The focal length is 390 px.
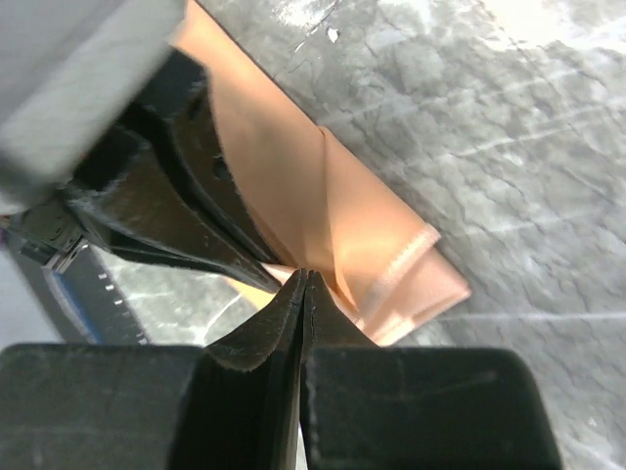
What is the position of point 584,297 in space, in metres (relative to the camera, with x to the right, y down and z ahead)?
(0.105, 0.026, 0.151)

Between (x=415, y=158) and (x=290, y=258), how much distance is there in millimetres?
75

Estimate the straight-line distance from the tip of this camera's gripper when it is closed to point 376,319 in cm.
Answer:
3.7

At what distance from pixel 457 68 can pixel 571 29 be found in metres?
0.04

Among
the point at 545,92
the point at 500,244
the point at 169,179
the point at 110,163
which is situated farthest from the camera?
the point at 500,244

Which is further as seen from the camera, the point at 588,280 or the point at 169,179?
the point at 588,280

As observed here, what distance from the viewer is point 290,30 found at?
0.18 meters

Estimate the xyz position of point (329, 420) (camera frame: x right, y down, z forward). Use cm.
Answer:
(0.1, 1.5, 3.1)

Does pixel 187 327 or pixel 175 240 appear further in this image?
pixel 187 327

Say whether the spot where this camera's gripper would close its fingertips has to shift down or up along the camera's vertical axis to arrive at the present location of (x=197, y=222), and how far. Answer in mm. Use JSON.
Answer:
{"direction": "up", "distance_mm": 22}

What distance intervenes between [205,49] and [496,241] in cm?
17.0

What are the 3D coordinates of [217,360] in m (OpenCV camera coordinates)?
(-0.011, 0.013, 0.040)

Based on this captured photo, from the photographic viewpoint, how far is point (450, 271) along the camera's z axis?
167 mm

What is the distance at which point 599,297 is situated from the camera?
0.488 ft

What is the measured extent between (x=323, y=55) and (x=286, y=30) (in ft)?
0.08

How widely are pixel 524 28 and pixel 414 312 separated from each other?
11.7 cm

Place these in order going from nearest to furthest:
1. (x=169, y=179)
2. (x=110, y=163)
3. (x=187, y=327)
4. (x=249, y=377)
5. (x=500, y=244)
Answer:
(x=249, y=377), (x=110, y=163), (x=169, y=179), (x=500, y=244), (x=187, y=327)

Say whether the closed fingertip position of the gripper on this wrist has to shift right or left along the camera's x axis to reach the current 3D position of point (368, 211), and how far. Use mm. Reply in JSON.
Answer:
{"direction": "right", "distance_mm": 25}

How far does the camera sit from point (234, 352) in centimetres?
7.3

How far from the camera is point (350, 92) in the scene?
175 millimetres

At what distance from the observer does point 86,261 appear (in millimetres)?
316

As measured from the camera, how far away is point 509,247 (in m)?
0.16

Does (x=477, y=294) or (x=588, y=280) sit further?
(x=477, y=294)

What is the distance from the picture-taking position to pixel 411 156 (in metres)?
0.17

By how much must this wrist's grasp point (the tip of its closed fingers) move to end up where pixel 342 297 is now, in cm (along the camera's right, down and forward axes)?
(1.5, 0.9, 1.8)

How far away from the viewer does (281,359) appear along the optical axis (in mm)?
80

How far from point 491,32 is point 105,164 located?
140mm
